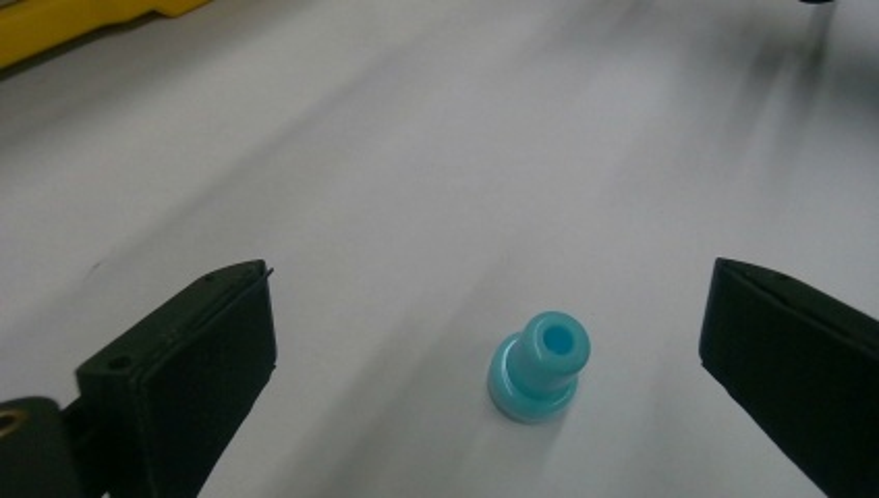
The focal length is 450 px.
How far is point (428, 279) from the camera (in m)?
0.17
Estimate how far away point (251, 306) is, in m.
0.08
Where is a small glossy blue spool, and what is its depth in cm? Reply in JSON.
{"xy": [542, 357], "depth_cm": 11.4}
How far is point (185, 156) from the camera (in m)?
0.19
